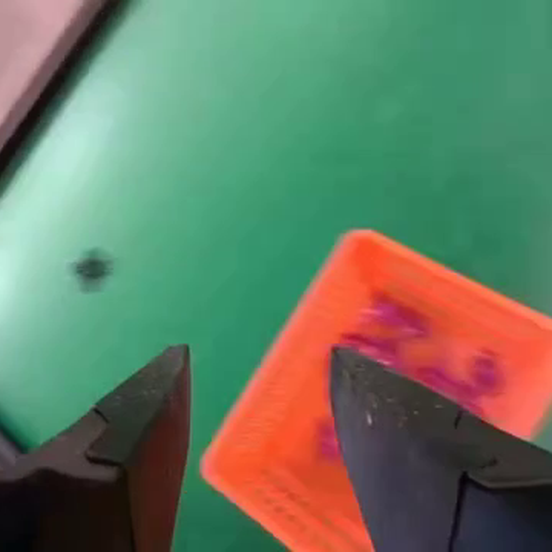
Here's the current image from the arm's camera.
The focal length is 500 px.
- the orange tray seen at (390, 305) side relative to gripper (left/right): Right
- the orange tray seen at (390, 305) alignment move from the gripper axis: Right: 93 mm / down: 59 mm
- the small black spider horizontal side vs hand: Left
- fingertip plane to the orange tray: 176 mm
